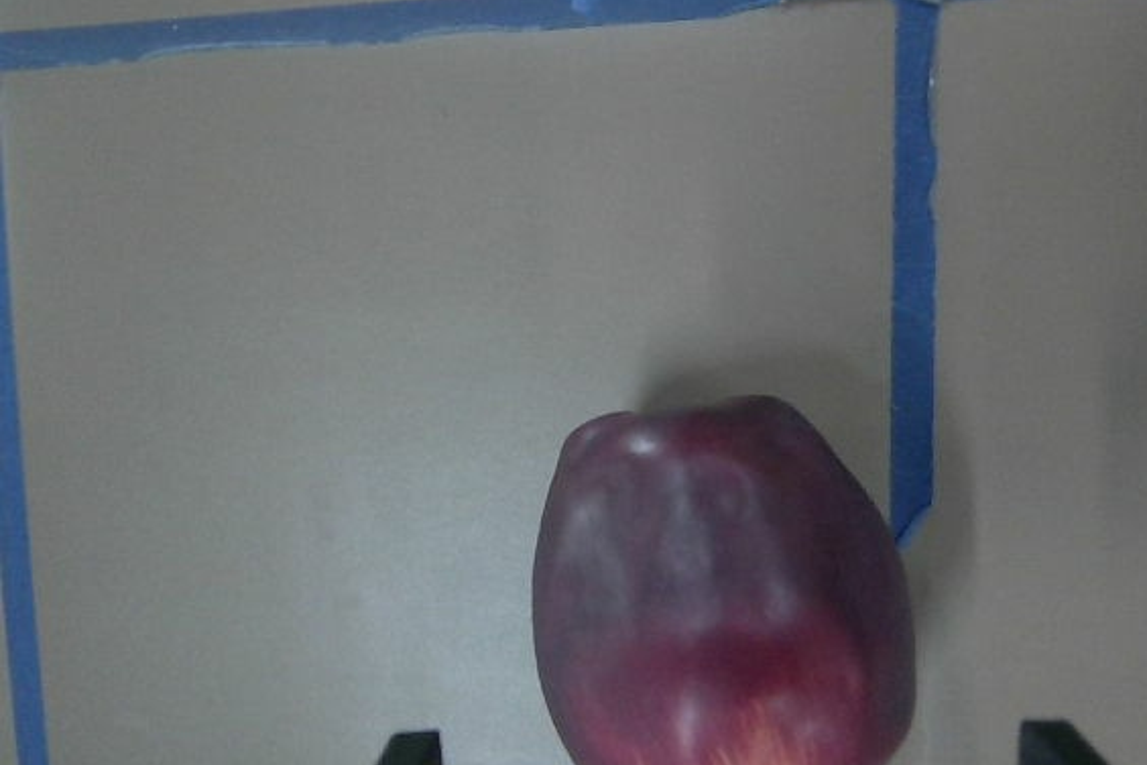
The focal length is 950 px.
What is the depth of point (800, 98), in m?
0.221
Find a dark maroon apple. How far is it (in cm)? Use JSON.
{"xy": [725, 621], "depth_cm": 17.6}
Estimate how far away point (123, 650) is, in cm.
26.2
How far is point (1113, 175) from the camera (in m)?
0.212
